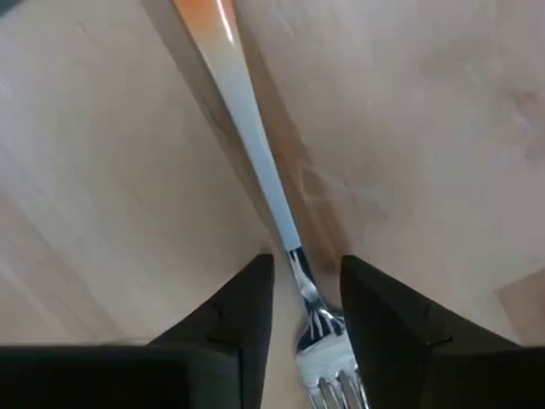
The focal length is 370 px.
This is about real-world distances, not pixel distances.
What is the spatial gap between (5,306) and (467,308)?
0.135 m

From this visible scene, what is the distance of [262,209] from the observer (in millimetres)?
97

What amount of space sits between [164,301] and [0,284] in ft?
0.138

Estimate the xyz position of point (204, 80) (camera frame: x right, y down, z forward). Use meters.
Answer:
(-0.016, -0.029, 0.085)

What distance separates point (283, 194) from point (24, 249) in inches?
2.67

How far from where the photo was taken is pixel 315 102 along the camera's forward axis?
0.089 meters

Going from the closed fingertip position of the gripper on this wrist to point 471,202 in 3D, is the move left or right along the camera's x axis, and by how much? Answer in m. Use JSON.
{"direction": "right", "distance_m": 0.046}

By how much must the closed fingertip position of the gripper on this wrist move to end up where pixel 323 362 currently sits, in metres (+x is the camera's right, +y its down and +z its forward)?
(0.006, 0.032, 0.008)

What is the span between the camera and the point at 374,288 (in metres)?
0.081

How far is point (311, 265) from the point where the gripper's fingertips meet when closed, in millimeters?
5

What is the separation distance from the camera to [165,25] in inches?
3.14

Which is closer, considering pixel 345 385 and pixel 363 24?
pixel 363 24

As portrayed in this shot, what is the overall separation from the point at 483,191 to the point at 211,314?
3.22 inches

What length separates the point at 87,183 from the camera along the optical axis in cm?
8.9

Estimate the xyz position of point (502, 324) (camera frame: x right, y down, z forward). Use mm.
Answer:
(76, 40, 120)

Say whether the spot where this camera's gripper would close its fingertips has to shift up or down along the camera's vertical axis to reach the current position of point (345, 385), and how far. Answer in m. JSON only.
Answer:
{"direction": "down", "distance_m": 0.041}

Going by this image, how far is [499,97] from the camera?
0.307 feet

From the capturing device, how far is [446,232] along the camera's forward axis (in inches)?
4.16

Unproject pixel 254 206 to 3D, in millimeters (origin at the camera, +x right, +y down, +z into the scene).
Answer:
(-5, 0, 97)

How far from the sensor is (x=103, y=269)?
98 millimetres

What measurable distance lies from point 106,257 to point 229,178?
0.128 feet

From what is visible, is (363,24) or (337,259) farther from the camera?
(337,259)

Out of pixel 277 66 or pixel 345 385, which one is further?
pixel 345 385

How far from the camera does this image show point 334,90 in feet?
0.290

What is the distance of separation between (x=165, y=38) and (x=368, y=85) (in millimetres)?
48
